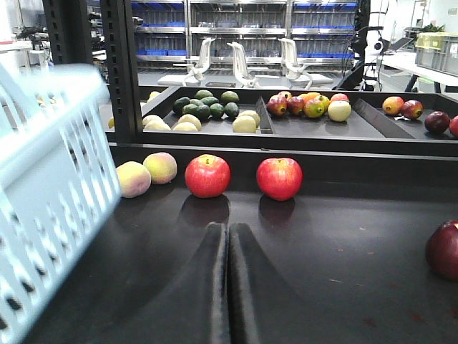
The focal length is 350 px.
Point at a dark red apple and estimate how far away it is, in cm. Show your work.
Location: (438, 120)
Opposite edges: (437, 111), (437, 133)
Size in the image = 133 - 111 = 22 px
Real size: about 7.4 cm
Distance = focal length * real size / size in the image = 350 * 7.4 / 22 = 117.7 cm
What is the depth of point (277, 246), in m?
0.604
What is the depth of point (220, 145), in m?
0.959
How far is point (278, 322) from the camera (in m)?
0.065
